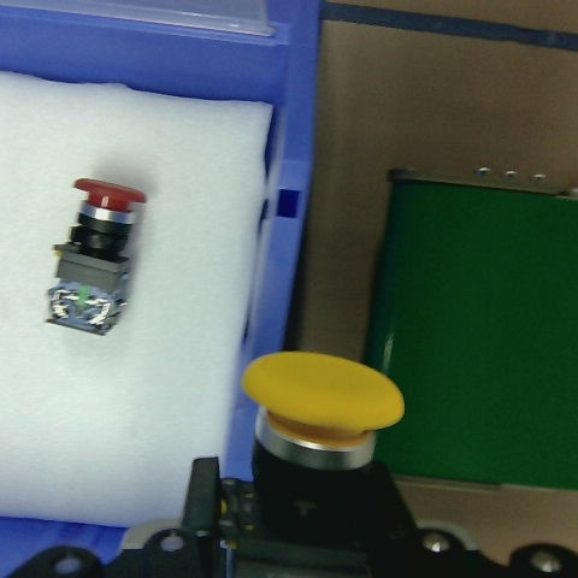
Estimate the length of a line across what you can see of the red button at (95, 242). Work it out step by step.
Physical size ≈ 8.1 cm
Endpoints: (80, 328), (107, 181)
Size in the image = √((107 - 80)² + (328 - 181)²) = 149 px
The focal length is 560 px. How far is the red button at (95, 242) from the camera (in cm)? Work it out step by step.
Depth = focal length × physical size / size in the image = 560 × 8.1 / 149 = 30.4 cm
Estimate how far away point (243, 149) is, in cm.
31.2
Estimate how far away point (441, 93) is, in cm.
34.4
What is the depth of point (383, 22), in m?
0.34
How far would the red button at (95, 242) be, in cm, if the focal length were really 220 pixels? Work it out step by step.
Depth = focal length × physical size / size in the image = 220 × 8.1 / 149 = 12.0 cm
